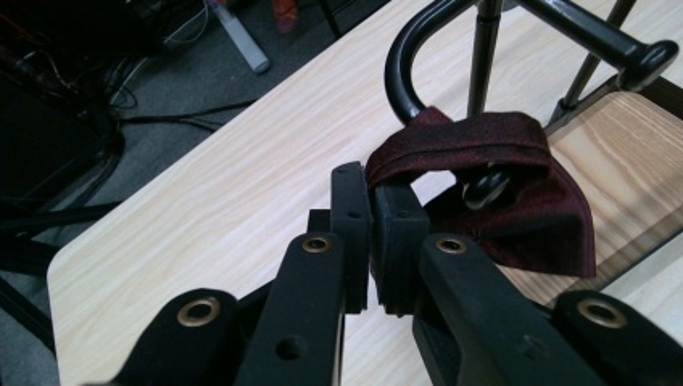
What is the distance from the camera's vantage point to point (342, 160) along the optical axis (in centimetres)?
31.5

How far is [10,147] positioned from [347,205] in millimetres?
1508

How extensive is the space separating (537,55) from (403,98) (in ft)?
0.89

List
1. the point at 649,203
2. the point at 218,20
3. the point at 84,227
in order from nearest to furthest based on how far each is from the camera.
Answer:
the point at 649,203 → the point at 84,227 → the point at 218,20

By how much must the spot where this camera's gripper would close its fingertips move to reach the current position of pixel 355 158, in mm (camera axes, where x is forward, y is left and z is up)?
(200, -2, 33)

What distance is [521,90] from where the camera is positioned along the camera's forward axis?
0.29 metres

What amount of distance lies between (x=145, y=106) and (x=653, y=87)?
1594 millimetres

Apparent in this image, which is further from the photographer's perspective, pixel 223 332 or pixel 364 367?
pixel 364 367

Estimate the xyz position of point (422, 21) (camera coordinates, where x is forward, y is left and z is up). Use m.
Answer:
(0.100, -0.023, 0.049)

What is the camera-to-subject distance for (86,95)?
1387 mm

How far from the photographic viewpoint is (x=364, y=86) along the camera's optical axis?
0.34m

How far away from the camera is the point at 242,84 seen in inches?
51.77

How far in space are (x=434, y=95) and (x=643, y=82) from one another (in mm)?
240

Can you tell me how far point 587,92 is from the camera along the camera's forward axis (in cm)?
27.1

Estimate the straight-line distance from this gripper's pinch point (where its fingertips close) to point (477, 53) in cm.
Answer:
7.0

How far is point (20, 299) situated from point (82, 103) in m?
0.76

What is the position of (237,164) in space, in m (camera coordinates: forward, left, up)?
(0.350, 0.104, 0.029)

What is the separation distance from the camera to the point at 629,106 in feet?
0.81

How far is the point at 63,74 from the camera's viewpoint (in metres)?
1.37

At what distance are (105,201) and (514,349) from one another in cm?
152.2

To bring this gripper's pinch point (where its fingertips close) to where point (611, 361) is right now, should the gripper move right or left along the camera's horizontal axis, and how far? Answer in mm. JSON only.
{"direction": "right", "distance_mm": 29}

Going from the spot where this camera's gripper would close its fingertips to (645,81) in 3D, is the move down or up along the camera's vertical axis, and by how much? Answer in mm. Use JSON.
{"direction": "up", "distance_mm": 28}

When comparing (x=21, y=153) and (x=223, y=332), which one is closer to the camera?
(x=223, y=332)

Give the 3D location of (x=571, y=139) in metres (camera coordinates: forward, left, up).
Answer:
(0.251, -0.166, 0.039)

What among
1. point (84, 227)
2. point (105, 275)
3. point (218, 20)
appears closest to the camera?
point (105, 275)

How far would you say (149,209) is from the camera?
36.2 cm

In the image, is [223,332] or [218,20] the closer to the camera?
[223,332]
